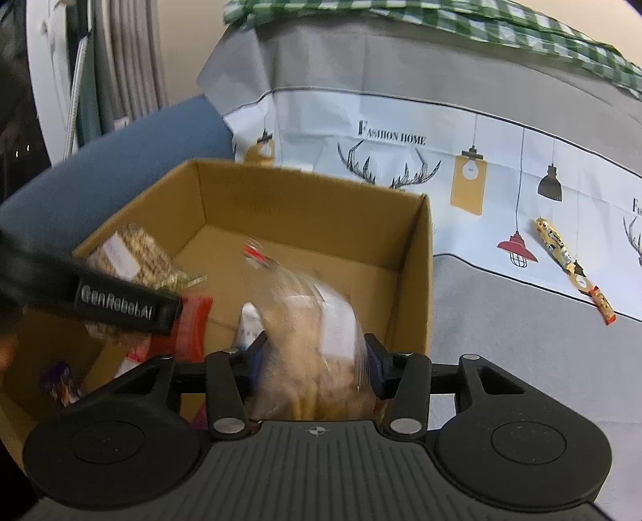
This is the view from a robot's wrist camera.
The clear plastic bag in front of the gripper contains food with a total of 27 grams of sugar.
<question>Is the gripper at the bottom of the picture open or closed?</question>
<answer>The gripper is open.</answer>
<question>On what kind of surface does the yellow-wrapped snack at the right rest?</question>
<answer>A white and grey printed cloth</answer>
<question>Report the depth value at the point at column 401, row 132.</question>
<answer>About 0.49 m.</answer>
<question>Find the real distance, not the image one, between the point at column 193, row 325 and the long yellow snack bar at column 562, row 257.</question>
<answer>They're about 0.53 m apart.</answer>
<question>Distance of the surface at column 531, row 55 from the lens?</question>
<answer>It's roughly 0.34 m from the lens.</answer>
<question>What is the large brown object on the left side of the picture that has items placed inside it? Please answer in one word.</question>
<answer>Box</answer>
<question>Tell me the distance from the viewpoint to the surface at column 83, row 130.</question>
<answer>Roughly 0.55 m from the viewpoint.</answer>
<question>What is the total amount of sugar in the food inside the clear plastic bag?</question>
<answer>The food in the clear plastic bag contains 27 grams of sugar.</answer>
